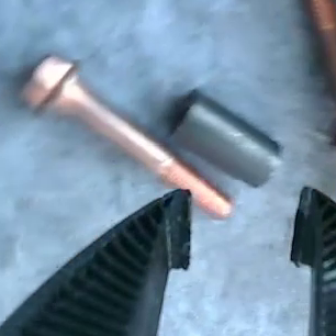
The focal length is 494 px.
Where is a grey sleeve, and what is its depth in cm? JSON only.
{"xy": [225, 138], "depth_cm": 14.8}
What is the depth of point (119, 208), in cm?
15.5
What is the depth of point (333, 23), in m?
0.164
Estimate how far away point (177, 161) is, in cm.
15.1
